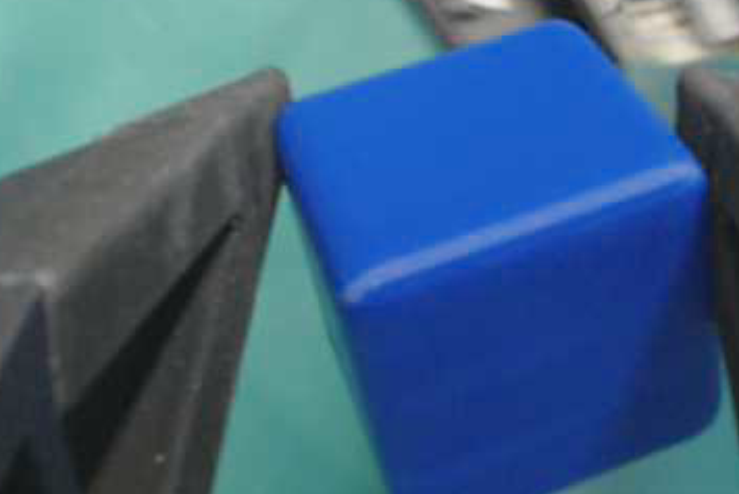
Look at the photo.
the blue block at 504,207 measured width:
34 mm.
the blue block at 504,207 depth estimate:
118 mm.
